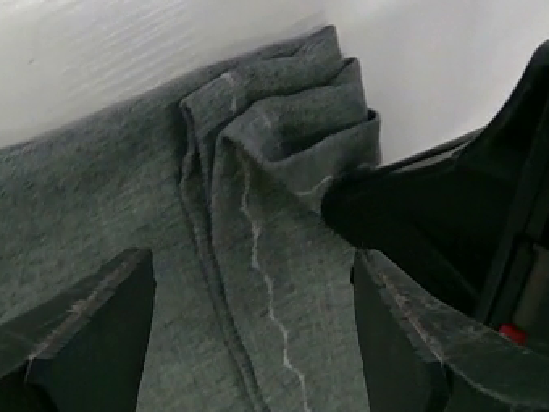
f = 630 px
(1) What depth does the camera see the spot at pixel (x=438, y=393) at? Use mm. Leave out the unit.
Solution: 78
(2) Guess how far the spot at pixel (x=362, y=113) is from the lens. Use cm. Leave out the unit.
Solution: 24.5
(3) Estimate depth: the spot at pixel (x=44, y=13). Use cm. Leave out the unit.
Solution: 19.5
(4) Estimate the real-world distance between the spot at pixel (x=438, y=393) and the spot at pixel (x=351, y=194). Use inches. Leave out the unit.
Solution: 5.9
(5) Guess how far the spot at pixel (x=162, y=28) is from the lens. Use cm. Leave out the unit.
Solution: 21.3
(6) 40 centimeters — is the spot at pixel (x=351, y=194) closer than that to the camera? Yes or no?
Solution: Yes
